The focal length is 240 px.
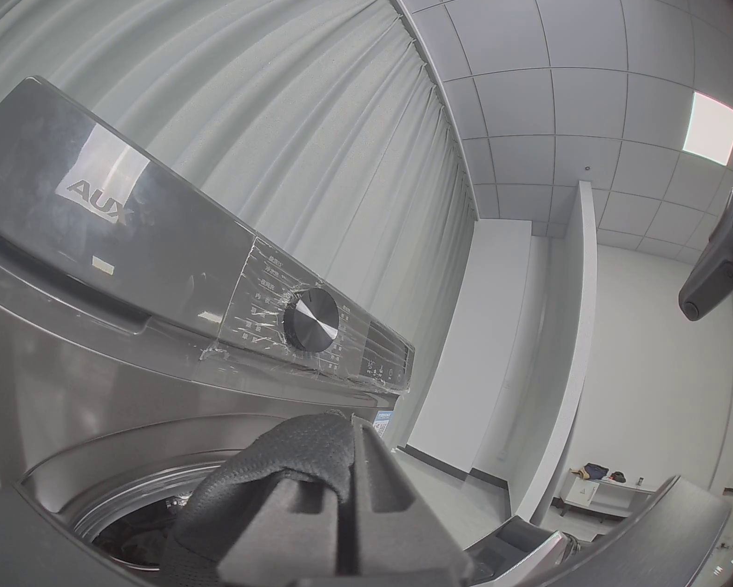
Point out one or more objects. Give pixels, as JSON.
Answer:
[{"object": "cloth", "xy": [284, 457]}]

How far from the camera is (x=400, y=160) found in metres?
1.312

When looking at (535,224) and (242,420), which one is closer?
(242,420)

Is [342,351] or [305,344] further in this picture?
[342,351]

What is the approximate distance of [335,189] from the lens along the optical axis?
3.102 ft

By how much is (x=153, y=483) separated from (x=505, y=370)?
2743 millimetres

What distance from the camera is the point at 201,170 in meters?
0.530

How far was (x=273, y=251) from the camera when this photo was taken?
0.192 m

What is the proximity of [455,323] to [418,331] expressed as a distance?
3.027ft

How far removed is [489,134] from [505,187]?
2.282 ft

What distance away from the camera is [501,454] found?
2038 millimetres

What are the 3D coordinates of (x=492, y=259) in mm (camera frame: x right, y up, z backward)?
(1511, 399, -2735)

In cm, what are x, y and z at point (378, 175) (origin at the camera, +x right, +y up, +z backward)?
(6.7, 60.0, -115.7)

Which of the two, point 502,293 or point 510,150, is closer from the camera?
point 510,150

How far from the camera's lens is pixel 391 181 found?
4.117 ft

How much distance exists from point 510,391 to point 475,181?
7.575 ft

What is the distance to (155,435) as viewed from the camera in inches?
5.07

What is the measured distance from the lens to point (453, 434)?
2.196 meters
